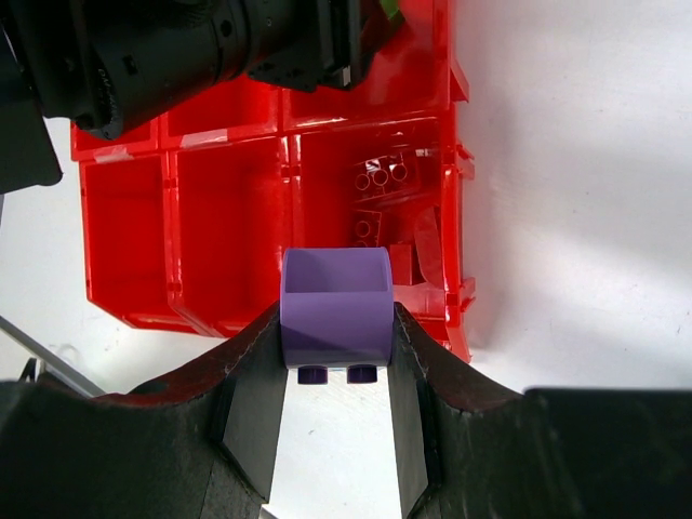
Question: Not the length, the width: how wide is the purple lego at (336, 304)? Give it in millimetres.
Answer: A gripper closing on the purple lego at (336, 304) needs an opening of about 33 millimeters.

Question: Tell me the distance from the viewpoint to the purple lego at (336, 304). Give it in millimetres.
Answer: Judging by eye, the purple lego at (336, 304) is 123 millimeters from the camera.

